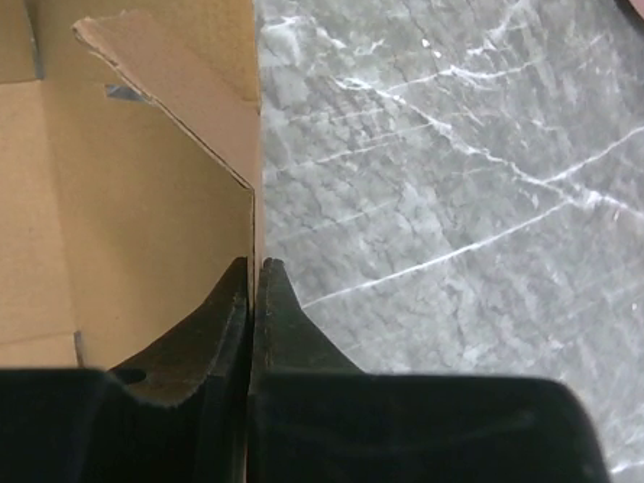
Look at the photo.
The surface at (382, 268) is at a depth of 327 mm.
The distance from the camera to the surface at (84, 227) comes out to 226 mm.
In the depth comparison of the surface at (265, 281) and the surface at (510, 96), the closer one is the surface at (265, 281).
